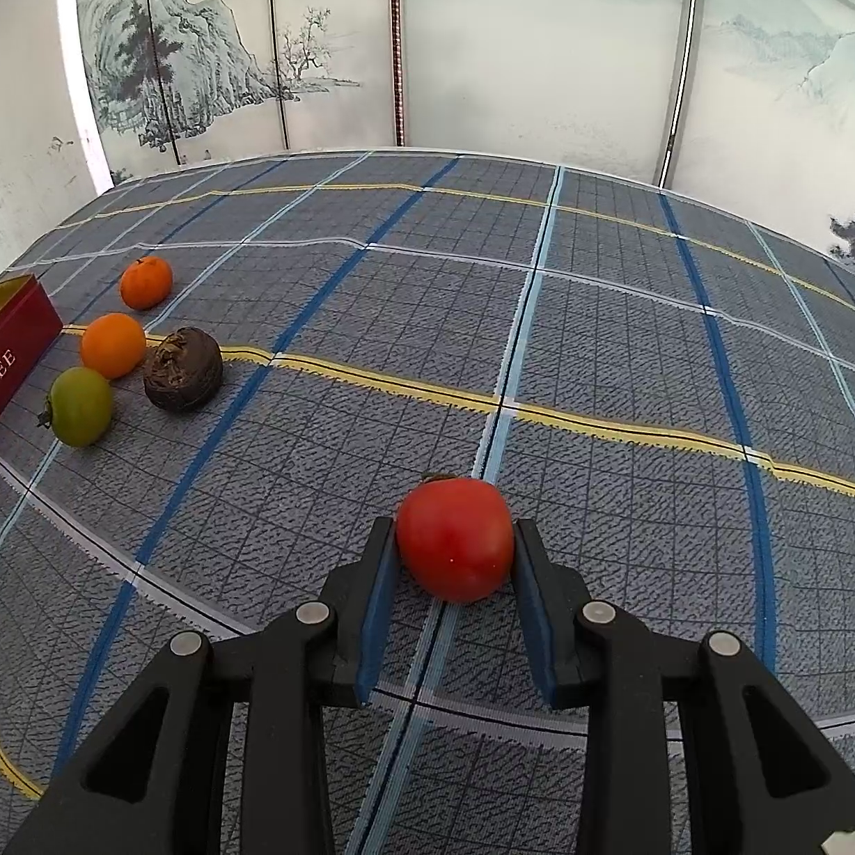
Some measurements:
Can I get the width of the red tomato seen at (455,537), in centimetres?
roughly 3.0 centimetres
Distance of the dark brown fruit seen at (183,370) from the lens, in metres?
roughly 0.150 metres
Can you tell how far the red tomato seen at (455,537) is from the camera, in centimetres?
roughly 10.2 centimetres
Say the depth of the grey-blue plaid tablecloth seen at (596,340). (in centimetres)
roughly 18.8 centimetres
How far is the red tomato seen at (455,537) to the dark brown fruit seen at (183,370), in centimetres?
roughly 13.0 centimetres
